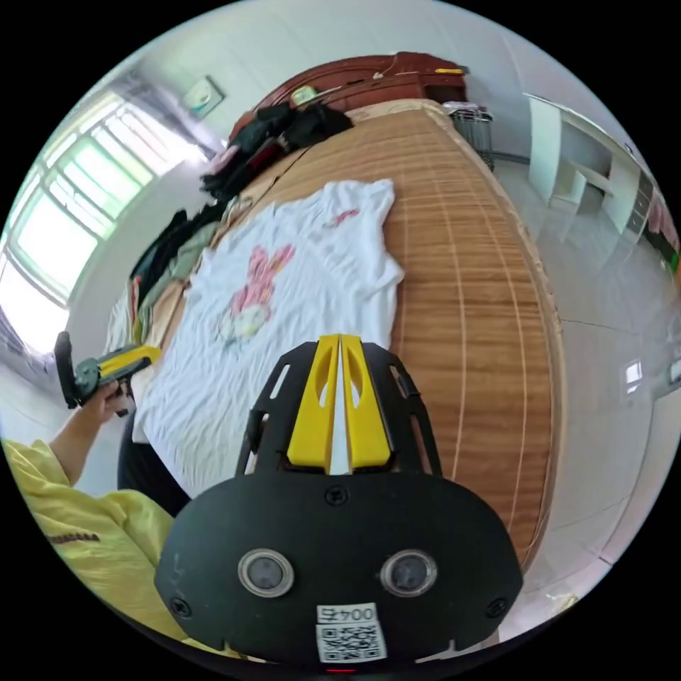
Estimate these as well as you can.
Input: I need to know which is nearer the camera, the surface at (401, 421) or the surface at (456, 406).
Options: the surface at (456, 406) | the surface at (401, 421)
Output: the surface at (401, 421)
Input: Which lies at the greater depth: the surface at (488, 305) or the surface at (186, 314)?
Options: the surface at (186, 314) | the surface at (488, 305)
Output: the surface at (186, 314)
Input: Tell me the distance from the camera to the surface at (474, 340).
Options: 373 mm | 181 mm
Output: 181 mm
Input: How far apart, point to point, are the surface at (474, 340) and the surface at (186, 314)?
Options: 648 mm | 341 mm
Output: 648 mm
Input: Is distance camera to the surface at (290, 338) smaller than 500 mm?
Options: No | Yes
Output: Yes
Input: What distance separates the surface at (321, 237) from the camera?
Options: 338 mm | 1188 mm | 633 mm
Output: 338 mm
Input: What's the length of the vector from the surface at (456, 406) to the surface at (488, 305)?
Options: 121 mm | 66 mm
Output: 121 mm
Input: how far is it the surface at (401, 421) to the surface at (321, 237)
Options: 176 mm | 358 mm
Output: 358 mm
